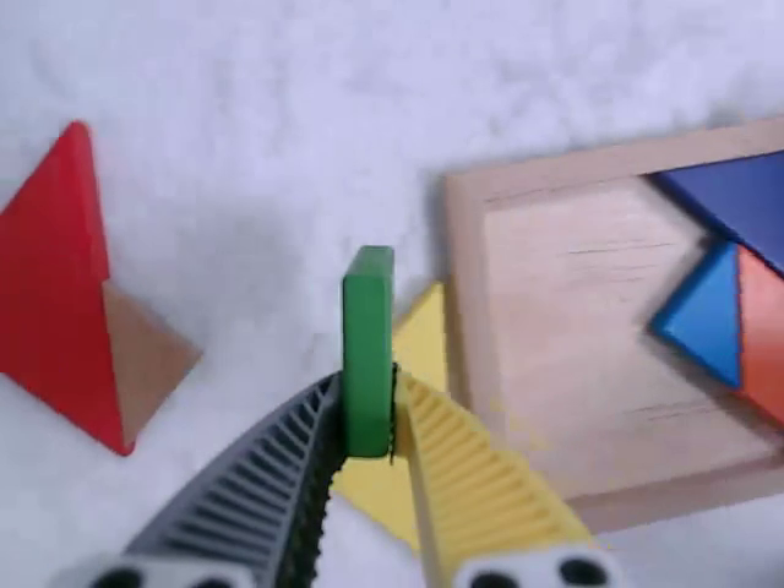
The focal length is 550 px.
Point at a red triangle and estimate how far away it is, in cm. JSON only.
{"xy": [61, 262], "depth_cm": 15.1}
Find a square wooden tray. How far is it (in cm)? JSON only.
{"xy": [472, 332], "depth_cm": 16.4}
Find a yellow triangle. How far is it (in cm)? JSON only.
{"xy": [423, 349], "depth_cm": 16.4}
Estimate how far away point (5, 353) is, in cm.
15.3
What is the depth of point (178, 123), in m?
0.16
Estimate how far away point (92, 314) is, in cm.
15.3
